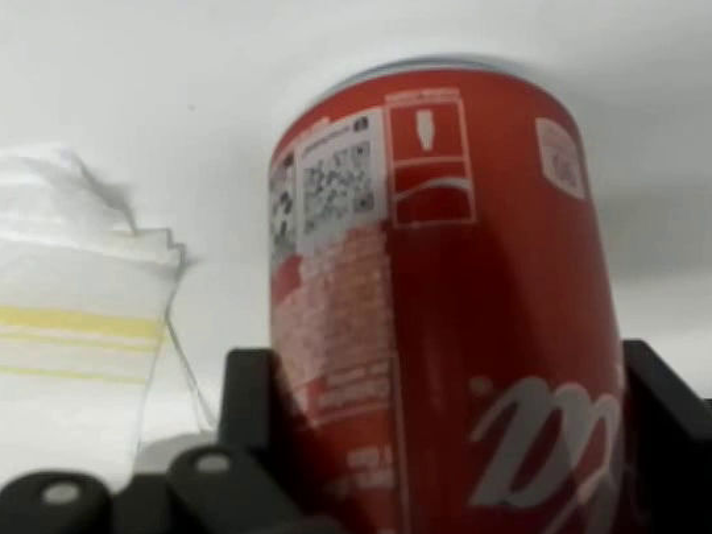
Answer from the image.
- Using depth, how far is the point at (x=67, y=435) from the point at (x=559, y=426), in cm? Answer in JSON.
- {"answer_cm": 19.6}
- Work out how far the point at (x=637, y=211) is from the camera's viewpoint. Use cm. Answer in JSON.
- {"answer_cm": 19.9}
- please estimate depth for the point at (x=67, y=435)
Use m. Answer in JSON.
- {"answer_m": 0.287}
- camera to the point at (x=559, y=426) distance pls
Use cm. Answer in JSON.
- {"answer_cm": 13.1}
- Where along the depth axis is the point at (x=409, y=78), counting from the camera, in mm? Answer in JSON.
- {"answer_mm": 155}
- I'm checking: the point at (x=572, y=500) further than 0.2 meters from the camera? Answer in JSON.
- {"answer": false}
